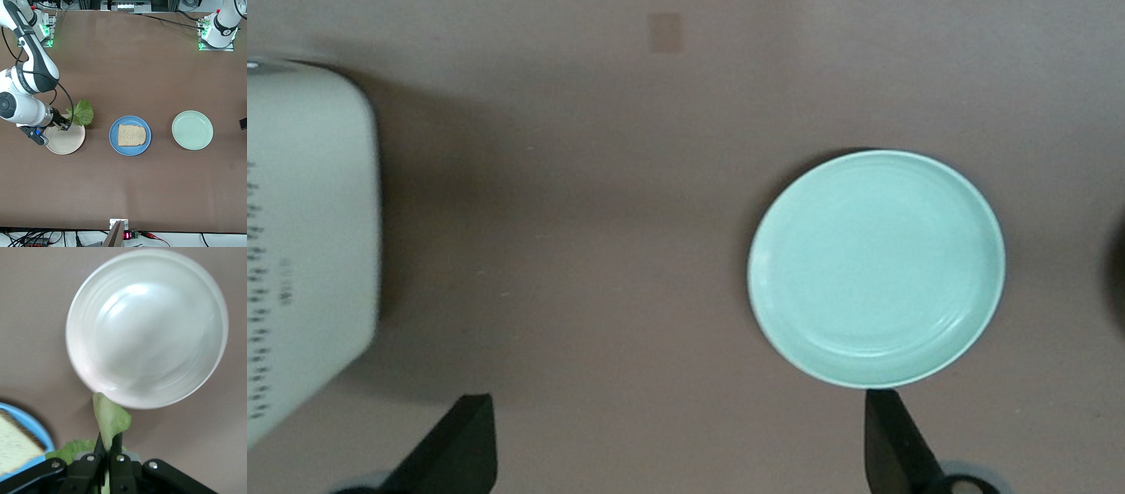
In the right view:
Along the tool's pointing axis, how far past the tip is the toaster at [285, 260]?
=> For the fingertips to be even with the toaster at [285, 260], the arm must advance 8.9 in.
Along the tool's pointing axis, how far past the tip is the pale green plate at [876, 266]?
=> For the fingertips to be even with the pale green plate at [876, 266], the arm must advance 13.3 in.
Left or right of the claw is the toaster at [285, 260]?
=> For alignment with the toaster at [285, 260], the direction of travel is left.
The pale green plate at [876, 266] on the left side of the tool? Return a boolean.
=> False
